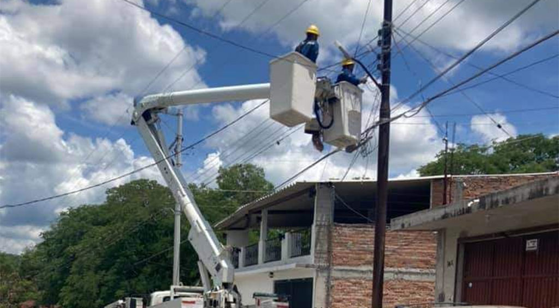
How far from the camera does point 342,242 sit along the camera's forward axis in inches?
934

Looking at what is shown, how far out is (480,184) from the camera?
23.5 metres

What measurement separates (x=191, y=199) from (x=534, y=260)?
7.91m

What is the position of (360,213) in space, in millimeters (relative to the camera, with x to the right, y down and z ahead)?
(3066, 2276, 28188)

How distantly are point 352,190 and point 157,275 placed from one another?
22.8 meters

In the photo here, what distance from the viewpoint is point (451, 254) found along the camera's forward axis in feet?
53.7

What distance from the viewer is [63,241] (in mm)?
58219

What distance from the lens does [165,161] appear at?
17859mm

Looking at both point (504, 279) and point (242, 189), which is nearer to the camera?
point (504, 279)

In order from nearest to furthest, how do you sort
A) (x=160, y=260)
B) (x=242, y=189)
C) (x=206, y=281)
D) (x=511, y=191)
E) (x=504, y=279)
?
(x=511, y=191), (x=504, y=279), (x=206, y=281), (x=160, y=260), (x=242, y=189)

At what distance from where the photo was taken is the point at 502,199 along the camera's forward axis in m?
11.7

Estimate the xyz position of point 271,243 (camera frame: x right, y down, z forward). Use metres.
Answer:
(-0.32, 3.60, 29.64)

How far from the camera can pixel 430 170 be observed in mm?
51656

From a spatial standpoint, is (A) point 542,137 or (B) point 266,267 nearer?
(B) point 266,267

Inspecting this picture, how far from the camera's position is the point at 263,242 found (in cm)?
2927

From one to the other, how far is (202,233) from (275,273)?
37.0 feet

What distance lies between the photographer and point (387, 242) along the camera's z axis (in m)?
23.9

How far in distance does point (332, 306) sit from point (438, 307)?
13.6 meters

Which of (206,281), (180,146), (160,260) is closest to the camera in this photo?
(206,281)

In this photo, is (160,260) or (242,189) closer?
(160,260)

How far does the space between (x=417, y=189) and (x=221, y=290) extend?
448 inches

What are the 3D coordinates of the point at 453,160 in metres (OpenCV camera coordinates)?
(11.33, 0.41, 48.09)

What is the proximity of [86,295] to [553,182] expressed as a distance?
39.2 m
